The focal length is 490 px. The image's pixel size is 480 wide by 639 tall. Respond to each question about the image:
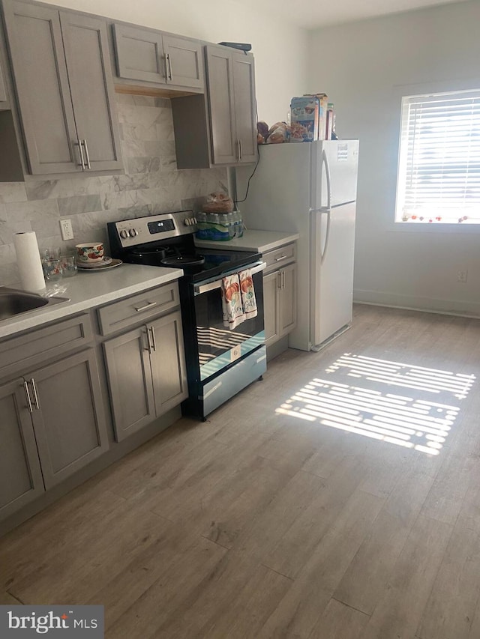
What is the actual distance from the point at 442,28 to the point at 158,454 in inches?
158

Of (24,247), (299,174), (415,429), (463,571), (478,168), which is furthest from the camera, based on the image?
(478,168)

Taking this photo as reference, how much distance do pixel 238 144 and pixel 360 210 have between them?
1.84 metres

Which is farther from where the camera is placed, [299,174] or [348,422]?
[299,174]

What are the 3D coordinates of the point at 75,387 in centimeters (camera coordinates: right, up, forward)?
(-72, -30, 214)

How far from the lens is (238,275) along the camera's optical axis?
114 inches

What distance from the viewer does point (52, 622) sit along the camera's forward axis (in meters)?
1.64

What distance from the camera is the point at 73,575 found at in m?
1.83

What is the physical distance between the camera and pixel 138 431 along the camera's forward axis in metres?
2.64

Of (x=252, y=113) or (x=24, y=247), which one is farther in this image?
(x=252, y=113)

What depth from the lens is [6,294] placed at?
2.23m

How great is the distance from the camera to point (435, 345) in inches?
151

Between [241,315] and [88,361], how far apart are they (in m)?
1.05

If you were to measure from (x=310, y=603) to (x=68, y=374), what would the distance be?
1303 mm

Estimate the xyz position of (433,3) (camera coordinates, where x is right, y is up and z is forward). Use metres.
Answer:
(1.55, 2.54, 3.89)

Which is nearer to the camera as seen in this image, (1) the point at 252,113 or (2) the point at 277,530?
(2) the point at 277,530

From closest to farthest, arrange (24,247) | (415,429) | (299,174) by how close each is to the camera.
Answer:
1. (24,247)
2. (415,429)
3. (299,174)

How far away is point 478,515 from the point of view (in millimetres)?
2041

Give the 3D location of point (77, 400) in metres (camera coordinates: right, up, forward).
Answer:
(-0.72, -0.36, 2.16)

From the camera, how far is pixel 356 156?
387cm

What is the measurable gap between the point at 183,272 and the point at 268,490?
3.93 ft

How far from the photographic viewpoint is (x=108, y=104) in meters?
2.44

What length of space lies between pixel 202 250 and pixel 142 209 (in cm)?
48
